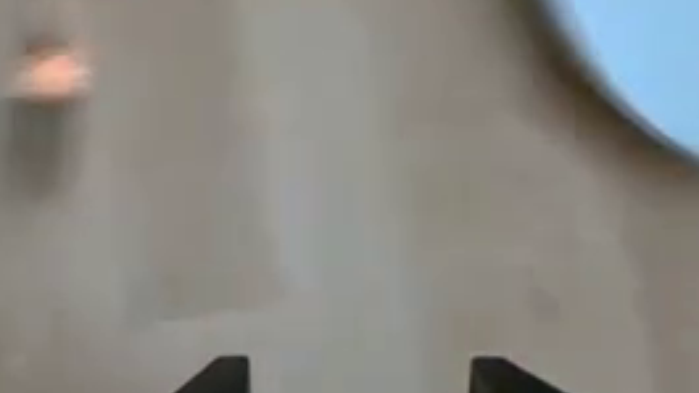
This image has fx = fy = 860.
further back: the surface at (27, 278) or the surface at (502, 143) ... The surface at (502, 143)
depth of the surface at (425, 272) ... 30.0 cm
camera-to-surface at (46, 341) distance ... 24.8 cm
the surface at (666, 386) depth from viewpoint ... 32.8 cm
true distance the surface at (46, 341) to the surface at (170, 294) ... 4.0 cm
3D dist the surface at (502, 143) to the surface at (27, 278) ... 17.4 cm
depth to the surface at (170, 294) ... 26.5 cm
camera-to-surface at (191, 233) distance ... 27.1 cm
